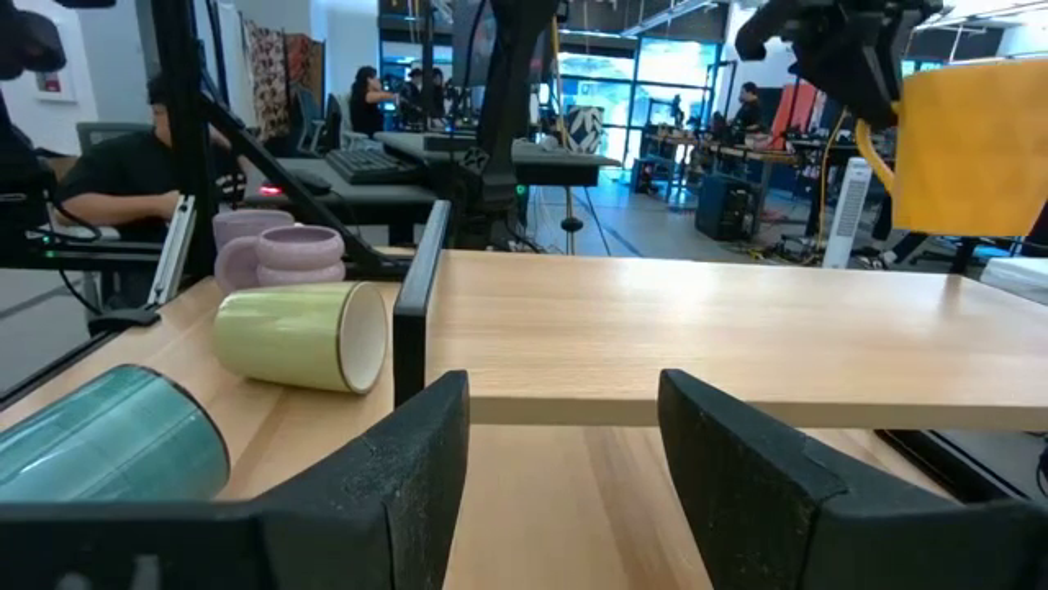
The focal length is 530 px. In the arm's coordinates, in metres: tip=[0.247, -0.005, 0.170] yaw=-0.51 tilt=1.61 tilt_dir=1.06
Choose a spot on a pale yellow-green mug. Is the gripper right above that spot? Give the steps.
Pale yellow-green mug: pixel (300, 335)
Where the gripper would land: (547, 587)
Error right in the picture ~ -0.176 m
Error up in the picture ~ 0.294 m
Picture right, in the arm's axes = (cos(yaw), sin(yaw)) = (cos(-0.51), sin(-0.51)) = (0.873, -0.488)
Picture up, in the arm's axes = (-sin(yaw), cos(yaw)) = (0.488, 0.873)
Move = error right * picture right + error up * picture up = -0.176 * (0.873, -0.488) + 0.294 * (0.488, 0.873) = (-0.010, 0.343) m
Target = tip + move = (0.247, -0.005) + (-0.010, 0.343) = (0.237, 0.338) m
Distance to move = sqrt((-0.010)**2 + 0.343**2) = 0.343 m
Lined up (within 0.02 m)? 0.343 >= 0.02, so no
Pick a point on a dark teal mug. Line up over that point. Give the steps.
Dark teal mug: pixel (121, 443)
Where the gripper would land: (547, 587)
Error right in the picture ~ -0.197 m
Error up in the picture ~ 0.125 m
Picture right, in the arm's axes = (cos(yaw), sin(yaw)) = (cos(-0.51), sin(-0.51)) = (0.873, -0.488)
Picture up, in the arm's axes = (-sin(yaw), cos(yaw)) = (0.488, 0.873)
Move = error right * picture right + error up * picture up = -0.197 * (0.873, -0.488) + 0.125 * (0.488, 0.873) = (-0.111, 0.205) m
Target = tip + move = (0.247, -0.005) + (-0.111, 0.205) = (0.136, 0.200) m
Distance to move = sqrt((-0.111)**2 + 0.205**2) = 0.233 m
Already lined up (within 0.02 m)? 0.233 >= 0.02, so no
